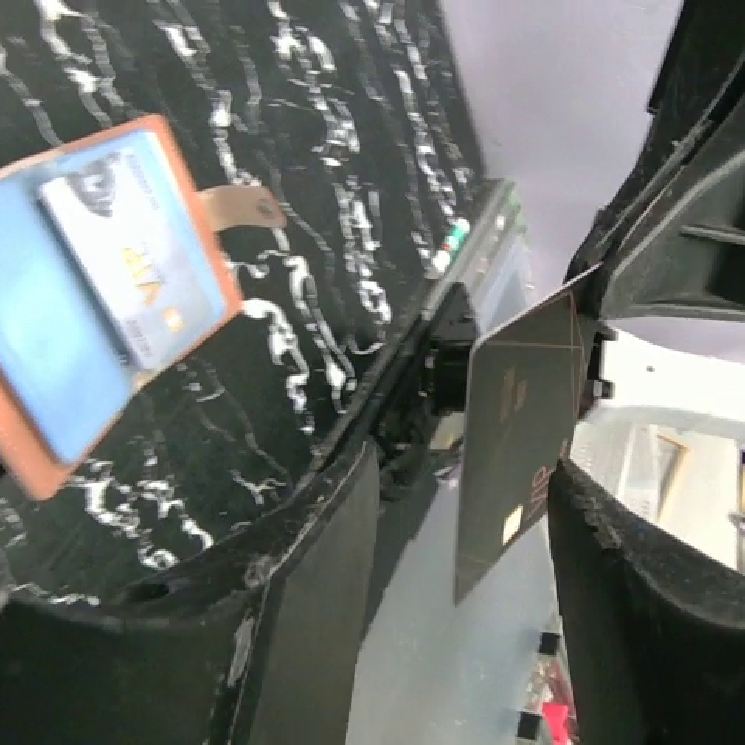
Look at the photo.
How far does the credit card seen at x=129, y=249 sit to either side of the jaws?
Answer: left by 0.144m
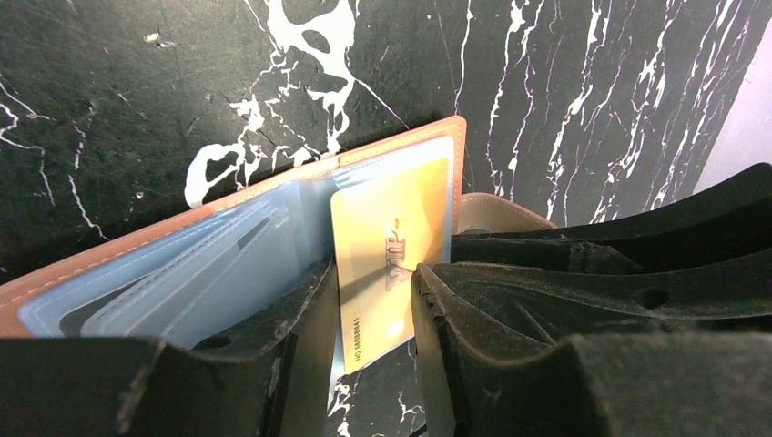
How far does the orange credit card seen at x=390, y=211 sit to either side of the jaws?
Answer: right by 0.006m
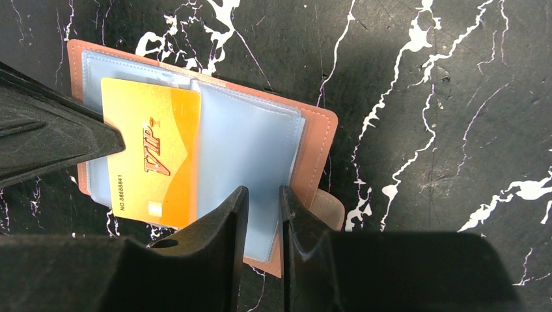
How far does the orange credit card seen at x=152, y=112 sit to either side of the jaws?
Answer: left by 0.058m
